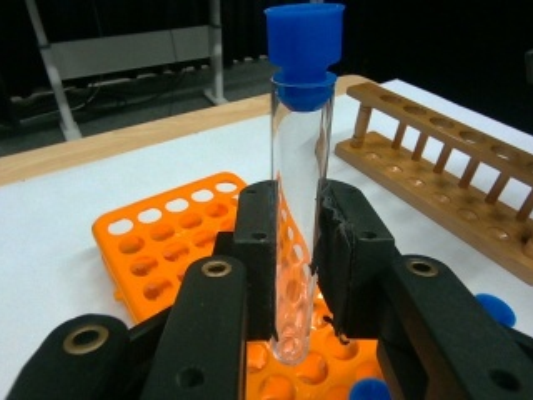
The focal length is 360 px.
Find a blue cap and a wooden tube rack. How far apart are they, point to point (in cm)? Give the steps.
Blue cap: at (303, 24), depth: about 5.9 cm
Wooden tube rack: at (527, 245), depth: about 30.2 cm
Offset across the image: about 22.6 cm
Depth offset = 30.2 - 5.9 = 24.3 cm
Straight-line distance = sqrt(offset across the image^2 + depth offset^2) = sqrt(22.6^2 + 24.3^2) = 33.2 cm
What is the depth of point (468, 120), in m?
0.531
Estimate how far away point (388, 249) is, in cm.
7.5
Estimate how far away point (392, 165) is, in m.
0.404
